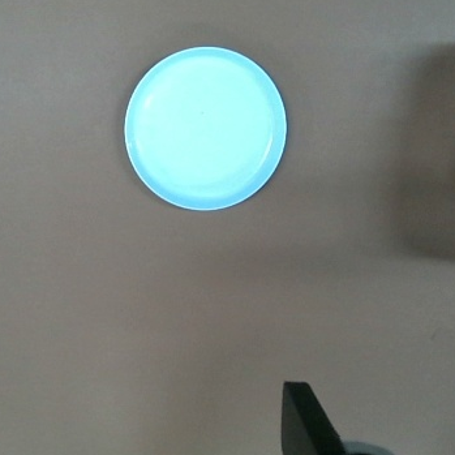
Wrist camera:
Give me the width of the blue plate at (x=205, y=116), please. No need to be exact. 7 inches
